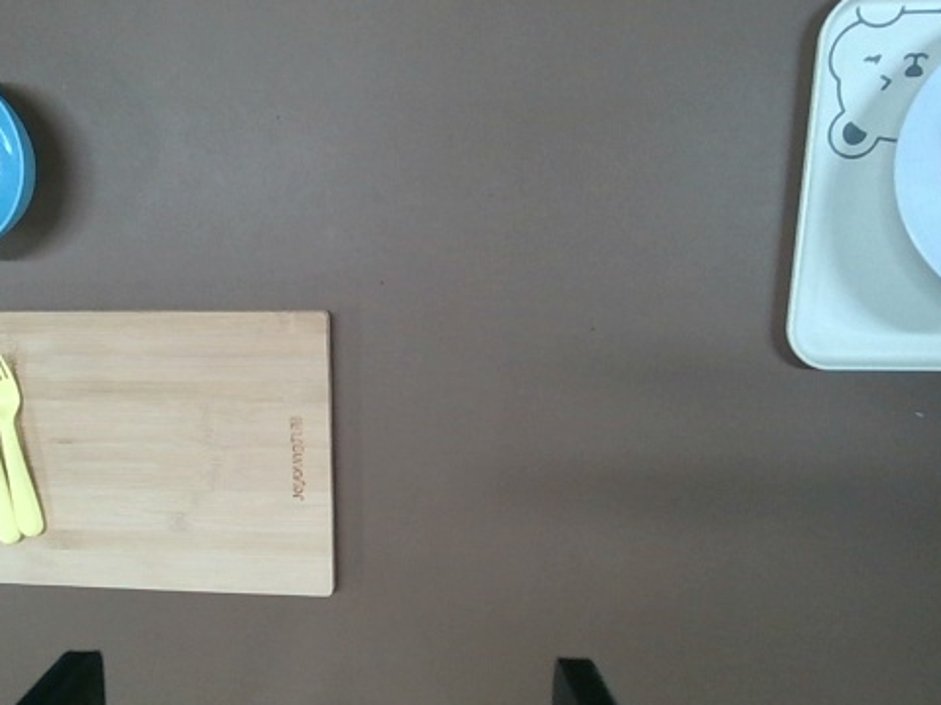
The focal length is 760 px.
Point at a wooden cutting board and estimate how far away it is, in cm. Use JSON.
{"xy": [177, 429], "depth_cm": 62.2}
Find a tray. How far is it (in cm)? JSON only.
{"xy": [871, 307], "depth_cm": 56.8}
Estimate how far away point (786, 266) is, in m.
0.570
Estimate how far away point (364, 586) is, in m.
0.652
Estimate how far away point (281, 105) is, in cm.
57.4
